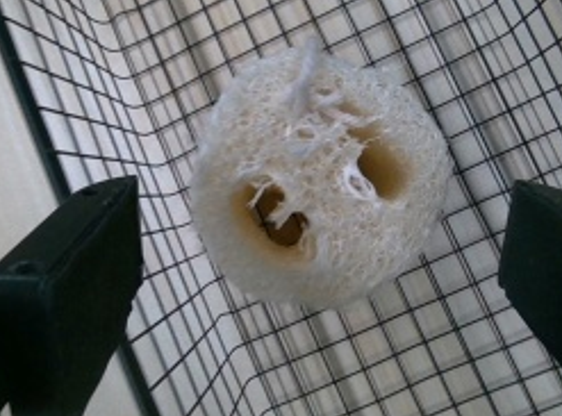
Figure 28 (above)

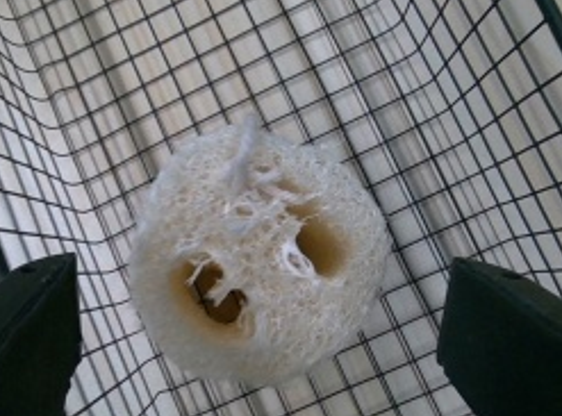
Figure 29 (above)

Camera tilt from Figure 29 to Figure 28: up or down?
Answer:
Down
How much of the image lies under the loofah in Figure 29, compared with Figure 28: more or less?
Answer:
Less
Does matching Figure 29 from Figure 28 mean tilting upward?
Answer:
Yes
